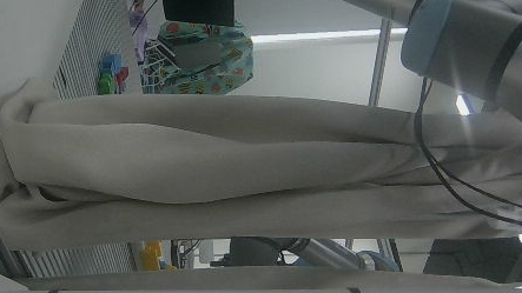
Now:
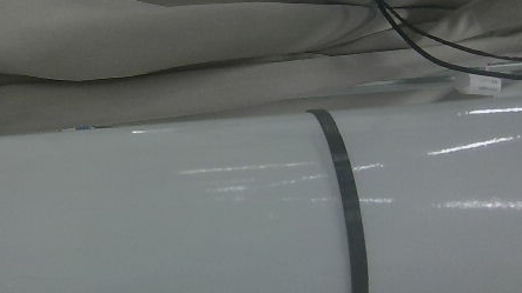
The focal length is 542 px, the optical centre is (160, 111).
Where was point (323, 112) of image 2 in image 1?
[356, 291]
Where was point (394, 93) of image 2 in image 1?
[435, 221]
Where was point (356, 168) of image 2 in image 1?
out of view
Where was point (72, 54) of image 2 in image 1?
[167, 184]
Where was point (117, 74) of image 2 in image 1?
[201, 199]
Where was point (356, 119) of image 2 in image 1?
out of view
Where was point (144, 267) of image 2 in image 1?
out of view
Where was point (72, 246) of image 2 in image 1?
out of view
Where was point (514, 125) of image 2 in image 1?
out of view
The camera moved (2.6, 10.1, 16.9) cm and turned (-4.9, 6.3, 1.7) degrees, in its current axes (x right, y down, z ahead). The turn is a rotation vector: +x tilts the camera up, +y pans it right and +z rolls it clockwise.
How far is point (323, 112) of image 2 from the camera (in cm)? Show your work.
In image 1: (356, 291)
Lens distortion: small
Corrected for the turn = (356, 291) rotated by (4.9, -6.3, -1.7) degrees = (291, 231)
Shift in y = 231 − 112 = 119 px
Pixels from centre = 231 − 111 = 120 px
Depth = (focal length × move down − pixels from centre × move ahead) / shift = (542 × 10.1 − 120 × 16.9) / 119 = (5474.2 − 2028) / 119 = 3446.2 / 119 = 29.0 cm
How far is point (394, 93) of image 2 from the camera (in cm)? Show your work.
In image 1: (435, 221)
Lens distortion: small
Corrected for the turn = (435, 221) rotated by (4.9, -6.3, -1.7) degrees = (363, 163)
Shift in y = 163 − 93 = 70 px
Pixels from centre = 163 − 111 = 52 px
Depth = (focal length × move down − pixels from centre × move ahead) / shift = (542 × 10.1 − 52 × 16.9) / 70 = (5474.2 − 878.8) / 70 = 4595.4 / 70 = 65.6 cm
